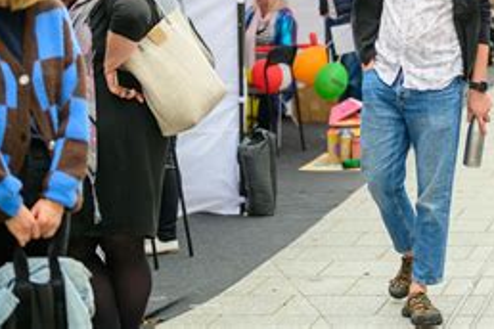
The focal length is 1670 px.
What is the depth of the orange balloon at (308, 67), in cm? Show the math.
Edge pixels: (310, 44), (310, 85)
Actual span ≈ 31.3 cm
Span in pixels = 85 − 44 = 41 px
Depth = focal length × actual span / span in pixels = 1670 × 31.3 / 41 = 1274.9 cm
